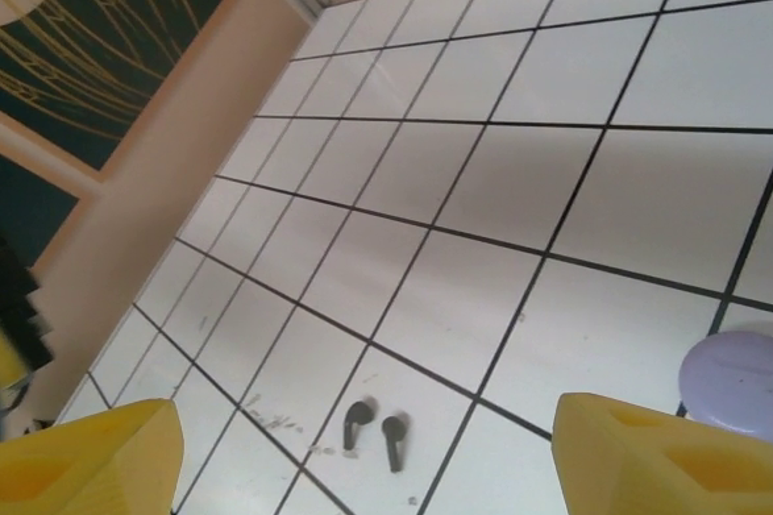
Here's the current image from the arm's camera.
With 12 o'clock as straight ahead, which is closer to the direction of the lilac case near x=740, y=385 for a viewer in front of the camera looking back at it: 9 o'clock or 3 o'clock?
9 o'clock
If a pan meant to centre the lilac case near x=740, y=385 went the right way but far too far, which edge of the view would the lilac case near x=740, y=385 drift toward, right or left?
left
